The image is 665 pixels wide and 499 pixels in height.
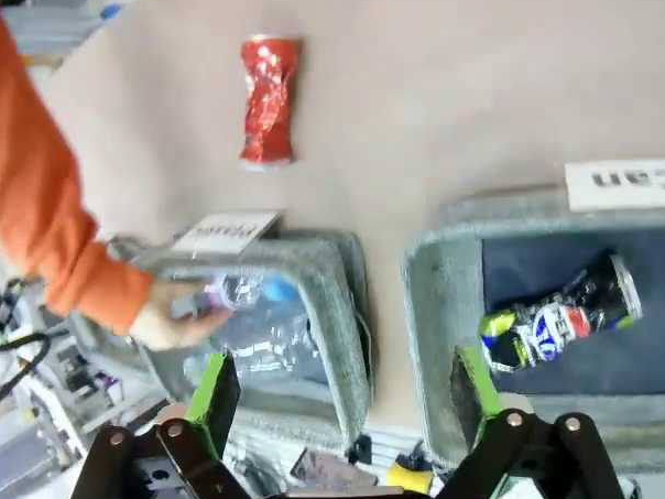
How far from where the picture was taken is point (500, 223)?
0.226 metres

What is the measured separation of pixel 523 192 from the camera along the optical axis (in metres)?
0.291

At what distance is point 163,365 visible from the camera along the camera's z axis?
19.50 inches

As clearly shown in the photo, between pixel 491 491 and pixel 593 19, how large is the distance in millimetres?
314

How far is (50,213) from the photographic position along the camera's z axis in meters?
0.287

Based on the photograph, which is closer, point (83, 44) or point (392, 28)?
point (392, 28)

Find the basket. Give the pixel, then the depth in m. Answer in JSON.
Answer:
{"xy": [435, 314], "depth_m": 0.330}

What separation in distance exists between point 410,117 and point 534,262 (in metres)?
0.159

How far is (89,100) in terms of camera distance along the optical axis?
547mm

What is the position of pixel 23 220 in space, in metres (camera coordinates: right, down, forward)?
(-0.264, -0.026, 0.269)

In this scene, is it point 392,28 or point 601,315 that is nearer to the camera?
point 601,315

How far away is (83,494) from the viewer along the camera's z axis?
68mm

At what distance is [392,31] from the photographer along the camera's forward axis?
0.986ft

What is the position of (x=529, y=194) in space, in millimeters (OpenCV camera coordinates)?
(145, -41, 270)

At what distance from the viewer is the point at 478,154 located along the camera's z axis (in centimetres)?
30.1

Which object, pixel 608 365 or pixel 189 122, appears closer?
pixel 608 365

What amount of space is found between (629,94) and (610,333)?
197mm

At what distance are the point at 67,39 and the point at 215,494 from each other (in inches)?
114.05
